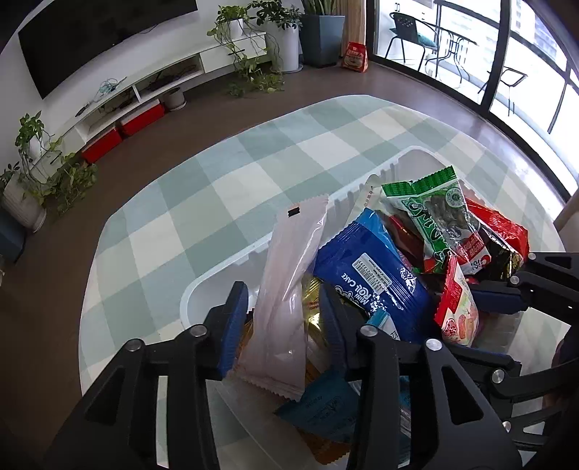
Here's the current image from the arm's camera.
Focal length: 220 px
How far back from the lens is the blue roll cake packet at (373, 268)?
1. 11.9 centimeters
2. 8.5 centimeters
1
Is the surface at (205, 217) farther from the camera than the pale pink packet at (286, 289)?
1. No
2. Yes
2
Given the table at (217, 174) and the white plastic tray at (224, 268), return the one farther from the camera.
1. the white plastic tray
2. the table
2
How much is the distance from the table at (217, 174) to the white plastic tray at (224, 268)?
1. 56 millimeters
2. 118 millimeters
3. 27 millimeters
2
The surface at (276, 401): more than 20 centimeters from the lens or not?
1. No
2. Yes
1
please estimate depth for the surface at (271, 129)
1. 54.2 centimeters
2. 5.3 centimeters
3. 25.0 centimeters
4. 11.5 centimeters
3
